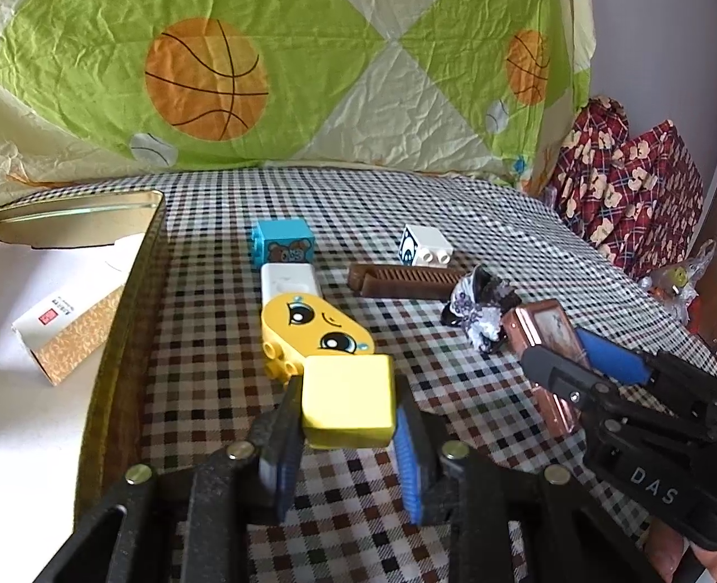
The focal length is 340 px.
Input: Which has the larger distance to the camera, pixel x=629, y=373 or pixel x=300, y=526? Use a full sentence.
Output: Of pixel x=629, y=373 and pixel x=300, y=526, the more remote from the camera is pixel x=629, y=373.
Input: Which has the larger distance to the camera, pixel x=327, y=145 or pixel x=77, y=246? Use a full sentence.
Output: Of pixel x=327, y=145 and pixel x=77, y=246, the more remote from the camera is pixel x=327, y=145.
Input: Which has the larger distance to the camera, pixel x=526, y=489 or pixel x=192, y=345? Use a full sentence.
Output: Of pixel x=526, y=489 and pixel x=192, y=345, the more remote from the camera is pixel x=192, y=345.
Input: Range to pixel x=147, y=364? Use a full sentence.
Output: In this image, the depth of pixel x=147, y=364 is roughly 15.2 cm.
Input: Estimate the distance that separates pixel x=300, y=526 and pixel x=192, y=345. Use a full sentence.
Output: distance from pixel x=300, y=526 to pixel x=192, y=345 is roughly 11.5 cm
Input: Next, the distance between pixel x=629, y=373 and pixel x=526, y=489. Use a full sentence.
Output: Pixel x=526, y=489 lies at a distance from pixel x=629, y=373 of about 13.2 cm.
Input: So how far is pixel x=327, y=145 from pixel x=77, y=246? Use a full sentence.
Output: The distance separating pixel x=327, y=145 and pixel x=77, y=246 is roughly 34.3 cm.
